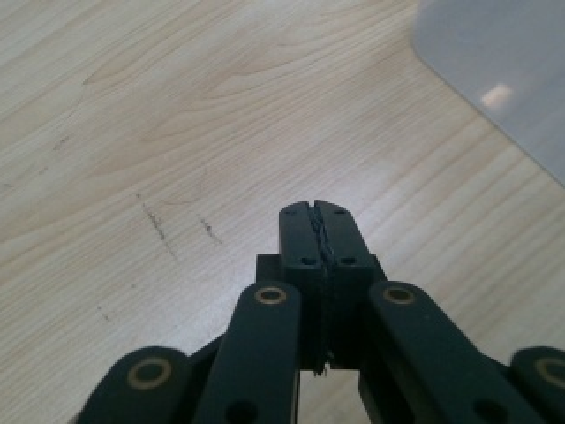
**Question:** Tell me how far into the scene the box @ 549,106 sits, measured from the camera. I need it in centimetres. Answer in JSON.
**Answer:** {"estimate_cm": 19.5}

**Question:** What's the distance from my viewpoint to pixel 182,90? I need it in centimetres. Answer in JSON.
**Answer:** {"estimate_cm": 21.3}

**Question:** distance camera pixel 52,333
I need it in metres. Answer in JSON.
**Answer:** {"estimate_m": 0.175}

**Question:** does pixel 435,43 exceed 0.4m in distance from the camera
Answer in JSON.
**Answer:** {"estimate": false}

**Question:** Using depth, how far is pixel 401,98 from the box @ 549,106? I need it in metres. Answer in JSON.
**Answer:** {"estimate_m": 0.073}

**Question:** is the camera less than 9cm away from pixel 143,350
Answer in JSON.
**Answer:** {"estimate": true}

